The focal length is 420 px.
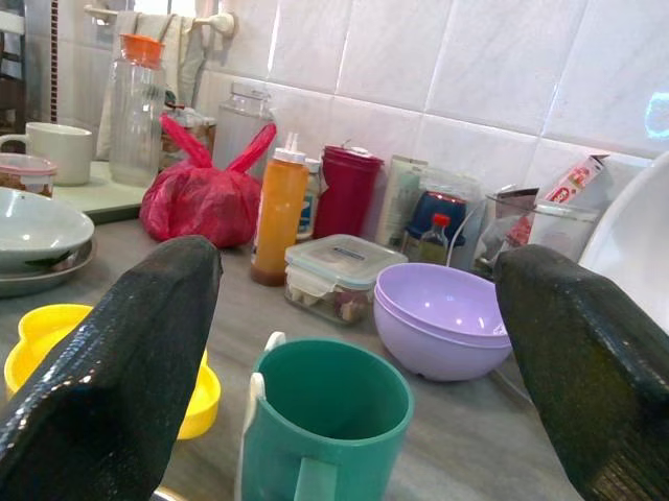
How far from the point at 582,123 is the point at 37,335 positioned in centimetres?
63.8

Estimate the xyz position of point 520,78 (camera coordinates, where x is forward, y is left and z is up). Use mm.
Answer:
(608, -265, 238)

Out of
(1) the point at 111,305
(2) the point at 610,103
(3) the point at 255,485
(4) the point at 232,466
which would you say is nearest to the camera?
(1) the point at 111,305

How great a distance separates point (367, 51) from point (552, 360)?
2.467ft

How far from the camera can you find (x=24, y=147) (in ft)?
2.216

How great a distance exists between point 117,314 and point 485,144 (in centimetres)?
65.1

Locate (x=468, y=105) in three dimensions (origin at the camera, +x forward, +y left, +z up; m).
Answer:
(0.650, -0.205, 0.212)

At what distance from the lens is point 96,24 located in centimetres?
124.0

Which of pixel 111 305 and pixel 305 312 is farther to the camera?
pixel 305 312

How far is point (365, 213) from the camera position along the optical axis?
71.5 cm

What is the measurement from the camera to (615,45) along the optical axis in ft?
1.786

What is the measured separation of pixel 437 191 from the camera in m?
0.622

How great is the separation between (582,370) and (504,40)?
2.189 ft

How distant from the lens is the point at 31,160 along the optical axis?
1.823ft

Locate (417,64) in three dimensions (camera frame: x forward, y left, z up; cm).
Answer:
(69.0, -13.4, 29.3)

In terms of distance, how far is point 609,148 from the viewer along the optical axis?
0.548 metres

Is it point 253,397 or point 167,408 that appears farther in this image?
point 253,397

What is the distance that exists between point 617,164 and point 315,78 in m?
0.518

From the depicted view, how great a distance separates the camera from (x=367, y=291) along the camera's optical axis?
445 mm

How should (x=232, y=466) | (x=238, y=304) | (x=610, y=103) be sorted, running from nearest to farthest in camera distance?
1. (x=232, y=466)
2. (x=238, y=304)
3. (x=610, y=103)

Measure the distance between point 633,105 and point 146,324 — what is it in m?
0.650

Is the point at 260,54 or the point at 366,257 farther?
the point at 260,54

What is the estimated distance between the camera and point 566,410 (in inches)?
2.80
